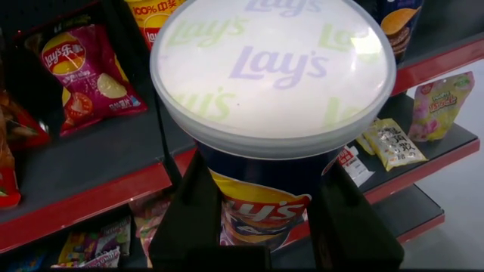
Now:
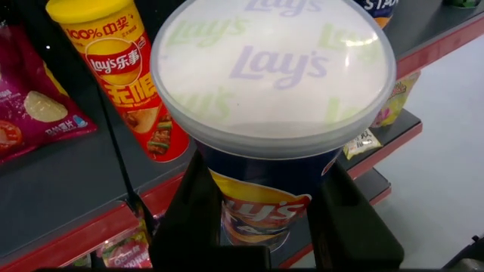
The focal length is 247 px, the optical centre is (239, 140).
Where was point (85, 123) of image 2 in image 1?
[139, 103]
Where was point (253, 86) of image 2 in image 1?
moved
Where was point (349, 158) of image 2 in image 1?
[388, 170]
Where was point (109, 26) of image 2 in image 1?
[162, 4]
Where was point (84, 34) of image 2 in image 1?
[144, 10]
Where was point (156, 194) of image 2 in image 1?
[184, 160]
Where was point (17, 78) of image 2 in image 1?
[95, 62]
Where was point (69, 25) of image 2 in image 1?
[134, 3]
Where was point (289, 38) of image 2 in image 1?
moved
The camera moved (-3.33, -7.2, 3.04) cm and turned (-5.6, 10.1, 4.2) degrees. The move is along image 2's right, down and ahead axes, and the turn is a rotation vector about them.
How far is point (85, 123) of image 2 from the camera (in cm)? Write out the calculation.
Match in image 1: (139, 103)
Lens distortion: small
With the camera's turn undone = (139, 103) rotated by (5.6, -10.1, -4.2) degrees = (77, 83)
Shift in y = 83 - 123 = -40 px
Pixels from centre = 83 - 140 = -57 px
Depth = (focal length * move down - pixels from centre * move ahead) / shift = (247 * (-7.2) - (-57) * 3.04) / (-40) = (-1778.4 - (-173.28)) / (-40) = -1605.12 / (-40) = 40.1 cm
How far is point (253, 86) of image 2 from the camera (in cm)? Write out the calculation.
Match in image 1: it moved, so can't triangulate
Estimated depth: about 5.8 cm
